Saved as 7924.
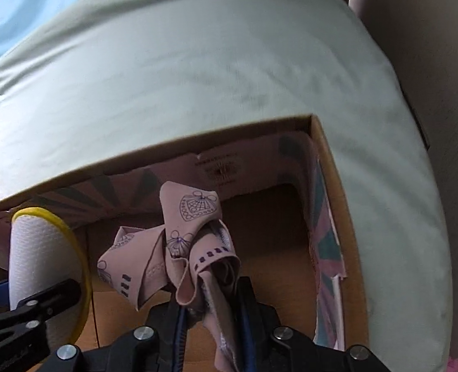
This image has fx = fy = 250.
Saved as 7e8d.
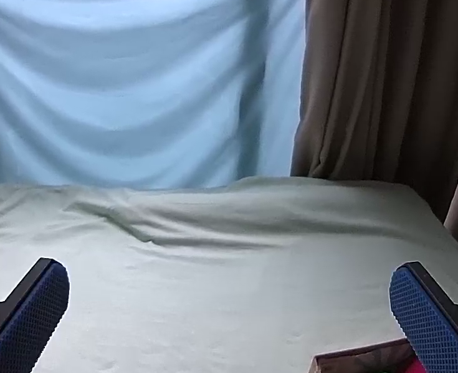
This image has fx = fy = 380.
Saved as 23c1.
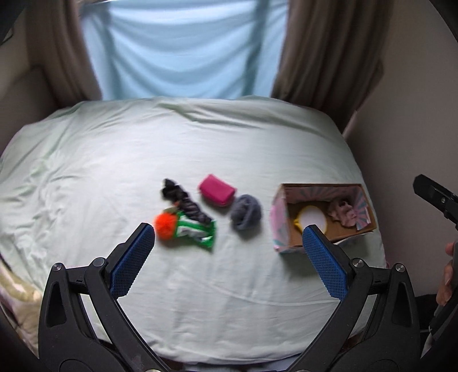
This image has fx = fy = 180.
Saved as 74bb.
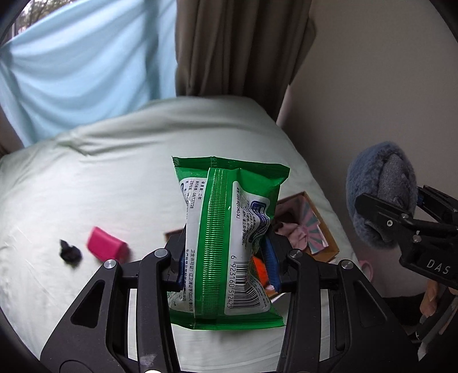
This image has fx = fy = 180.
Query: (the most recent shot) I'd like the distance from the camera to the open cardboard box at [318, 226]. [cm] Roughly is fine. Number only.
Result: 34
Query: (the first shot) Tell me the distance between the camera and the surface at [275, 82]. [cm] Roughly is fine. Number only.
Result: 25
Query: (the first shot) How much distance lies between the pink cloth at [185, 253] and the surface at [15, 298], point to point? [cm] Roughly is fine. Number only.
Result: 12
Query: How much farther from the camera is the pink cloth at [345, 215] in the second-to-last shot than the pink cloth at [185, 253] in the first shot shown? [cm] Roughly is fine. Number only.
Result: 39
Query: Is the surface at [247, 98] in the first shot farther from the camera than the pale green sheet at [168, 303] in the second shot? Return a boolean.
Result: False
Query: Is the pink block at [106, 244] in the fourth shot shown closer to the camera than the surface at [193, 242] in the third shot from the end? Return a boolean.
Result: True
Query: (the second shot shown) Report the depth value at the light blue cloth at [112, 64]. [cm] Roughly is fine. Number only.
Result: 104
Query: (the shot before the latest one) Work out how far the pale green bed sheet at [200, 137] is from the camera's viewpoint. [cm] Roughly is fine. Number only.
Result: 68
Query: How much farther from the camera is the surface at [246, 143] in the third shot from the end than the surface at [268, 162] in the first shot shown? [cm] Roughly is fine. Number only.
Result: 105
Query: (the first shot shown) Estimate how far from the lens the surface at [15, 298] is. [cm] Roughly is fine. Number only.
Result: 10
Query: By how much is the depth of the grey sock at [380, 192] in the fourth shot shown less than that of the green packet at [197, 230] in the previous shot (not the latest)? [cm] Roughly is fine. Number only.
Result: 34
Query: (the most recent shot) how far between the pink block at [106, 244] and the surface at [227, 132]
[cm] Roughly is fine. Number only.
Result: 51
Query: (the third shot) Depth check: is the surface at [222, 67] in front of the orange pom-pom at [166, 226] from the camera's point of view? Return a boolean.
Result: False
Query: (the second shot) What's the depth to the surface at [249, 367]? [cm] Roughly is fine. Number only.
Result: 60
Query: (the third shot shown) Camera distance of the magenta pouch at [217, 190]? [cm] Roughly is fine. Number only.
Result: 51
